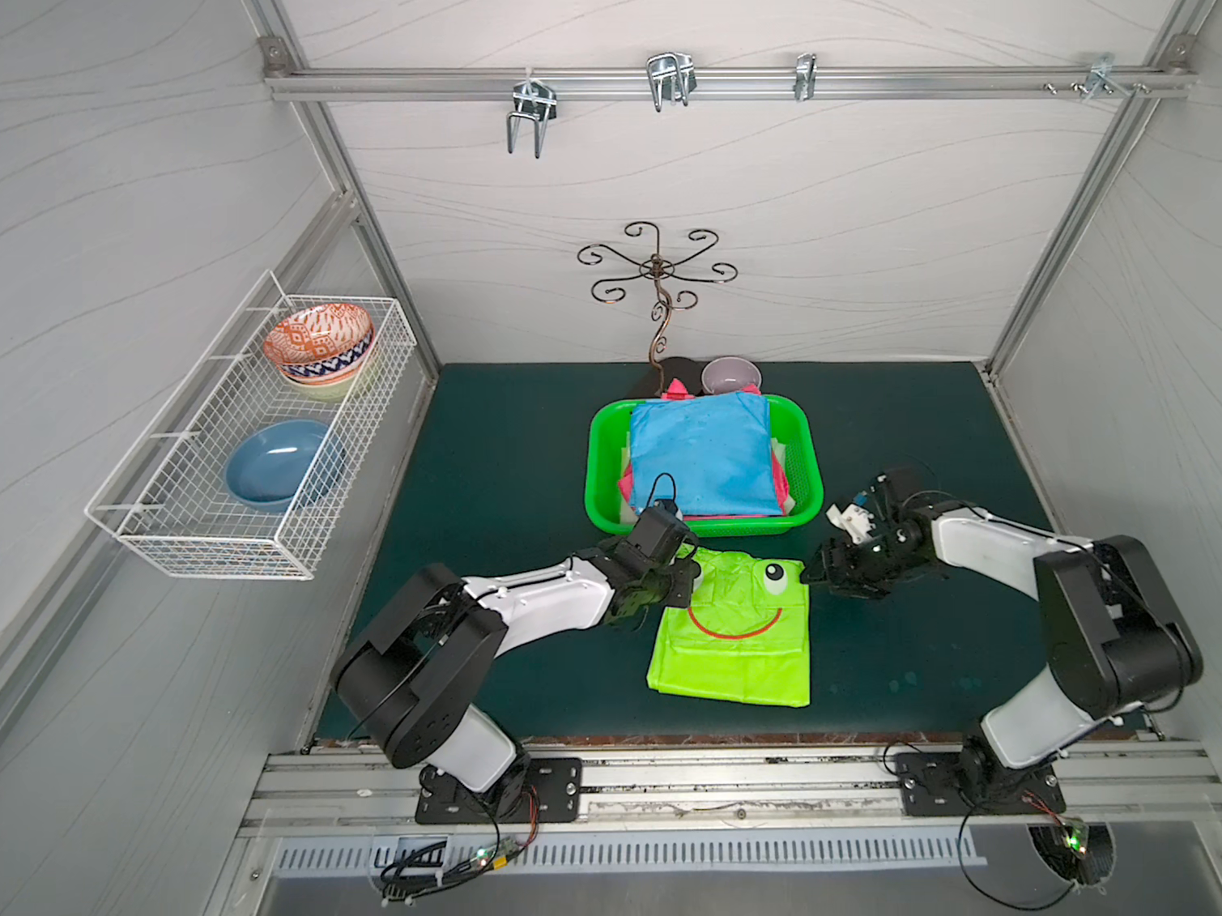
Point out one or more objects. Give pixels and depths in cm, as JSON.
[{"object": "blue ceramic bowl", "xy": [266, 467], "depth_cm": 66.8}, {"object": "lilac ceramic bowl", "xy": [719, 375], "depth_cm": 115.3}, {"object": "metal clip hook", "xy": [671, 76], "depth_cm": 77.4}, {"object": "metal double hook", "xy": [538, 101], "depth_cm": 79.7}, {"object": "aluminium base rail", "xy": [622, 783], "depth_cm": 76.7}, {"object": "dark metal hook stand", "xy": [658, 270], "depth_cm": 93.3}]
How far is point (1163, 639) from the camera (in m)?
0.475
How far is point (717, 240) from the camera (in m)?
0.970
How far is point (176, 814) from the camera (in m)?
0.639
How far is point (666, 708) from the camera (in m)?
0.822
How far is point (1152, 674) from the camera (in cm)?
46.3
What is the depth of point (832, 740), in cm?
79.9
